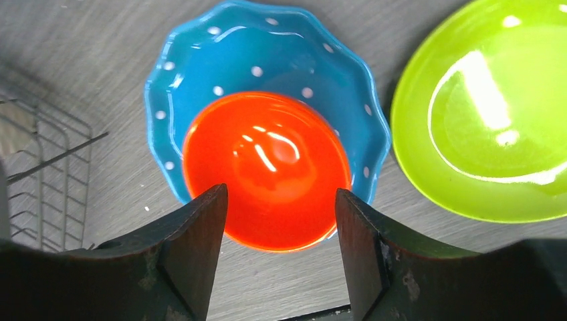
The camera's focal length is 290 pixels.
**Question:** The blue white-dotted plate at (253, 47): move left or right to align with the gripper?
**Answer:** right

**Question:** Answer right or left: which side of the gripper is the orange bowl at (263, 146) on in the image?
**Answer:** left

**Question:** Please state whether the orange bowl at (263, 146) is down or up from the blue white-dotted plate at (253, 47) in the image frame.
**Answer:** down

